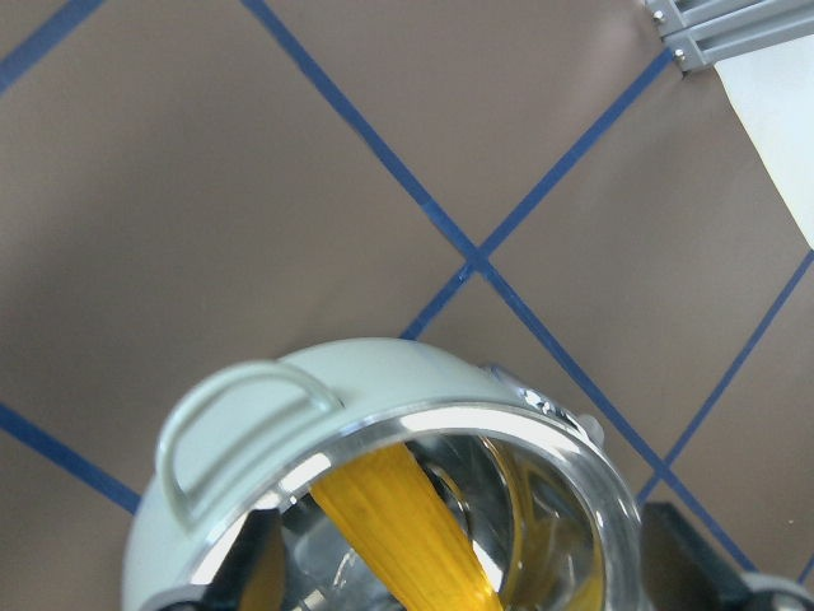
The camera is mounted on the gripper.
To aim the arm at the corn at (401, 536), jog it 17 mm to the left and 61 mm down.
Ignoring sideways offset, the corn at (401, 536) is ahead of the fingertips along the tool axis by 109 mm.
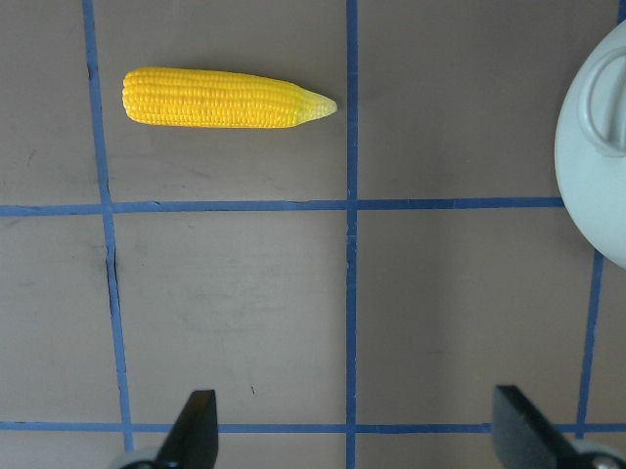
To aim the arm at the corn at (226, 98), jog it 87 mm to the left and 149 mm up.
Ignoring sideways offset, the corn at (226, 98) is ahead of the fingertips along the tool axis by 232 mm.
